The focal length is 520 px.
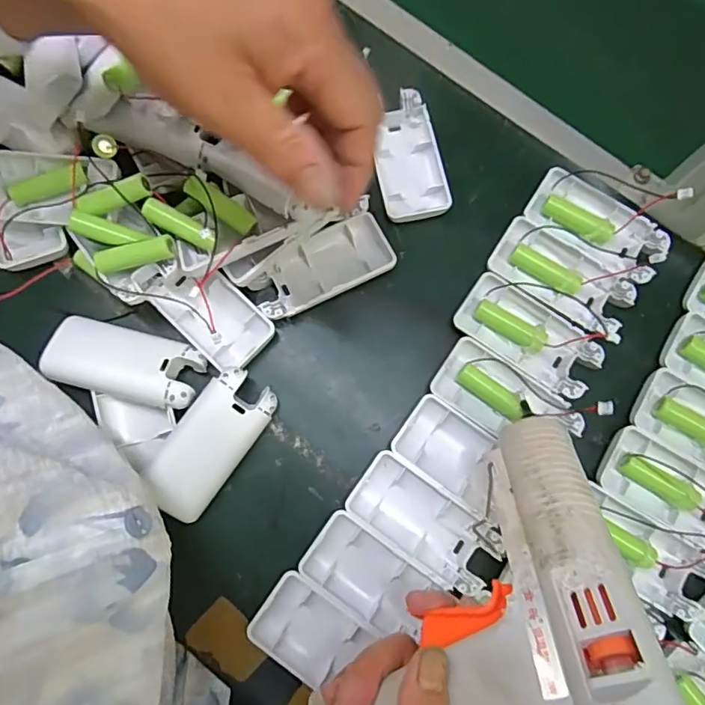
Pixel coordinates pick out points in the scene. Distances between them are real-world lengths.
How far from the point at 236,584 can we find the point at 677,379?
0.309 metres

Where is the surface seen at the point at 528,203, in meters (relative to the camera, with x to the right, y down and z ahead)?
(0.121, -0.103, 0.359)

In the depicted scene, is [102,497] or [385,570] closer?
[102,497]

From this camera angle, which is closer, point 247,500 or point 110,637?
point 110,637

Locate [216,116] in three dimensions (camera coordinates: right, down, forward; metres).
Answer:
(-0.052, -0.091, 0.200)

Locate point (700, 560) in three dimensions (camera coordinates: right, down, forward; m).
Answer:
(0.211, 0.126, 0.315)

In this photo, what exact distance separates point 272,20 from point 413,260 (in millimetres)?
199

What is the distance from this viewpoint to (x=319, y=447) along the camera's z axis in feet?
1.112

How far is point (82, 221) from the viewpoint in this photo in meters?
0.317

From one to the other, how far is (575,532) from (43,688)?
22.7 cm

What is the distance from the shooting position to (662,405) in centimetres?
33.3

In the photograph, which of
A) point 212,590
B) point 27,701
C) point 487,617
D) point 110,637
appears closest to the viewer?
point 27,701

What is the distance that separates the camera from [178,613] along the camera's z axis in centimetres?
31.6

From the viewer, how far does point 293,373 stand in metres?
0.350

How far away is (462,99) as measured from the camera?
1.284 ft

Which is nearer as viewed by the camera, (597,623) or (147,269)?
(597,623)

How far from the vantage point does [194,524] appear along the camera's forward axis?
326mm

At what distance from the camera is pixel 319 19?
19.1 centimetres

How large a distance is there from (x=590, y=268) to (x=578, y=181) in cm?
6.1

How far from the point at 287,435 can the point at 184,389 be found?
2.79 inches

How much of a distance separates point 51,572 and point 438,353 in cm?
24.1

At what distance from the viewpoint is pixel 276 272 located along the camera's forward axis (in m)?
0.357

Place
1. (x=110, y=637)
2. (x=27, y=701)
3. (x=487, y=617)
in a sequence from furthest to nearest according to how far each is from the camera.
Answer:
(x=487, y=617) → (x=110, y=637) → (x=27, y=701)
